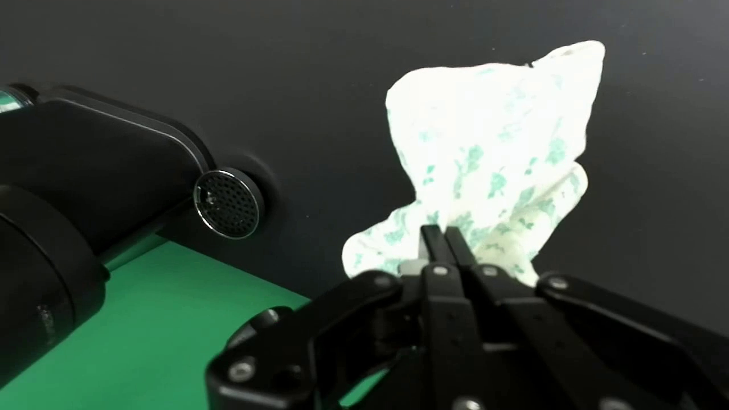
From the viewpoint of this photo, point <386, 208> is 479 mm away.
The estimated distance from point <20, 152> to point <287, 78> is 274 mm.
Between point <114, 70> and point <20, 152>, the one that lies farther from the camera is point <114, 70>.
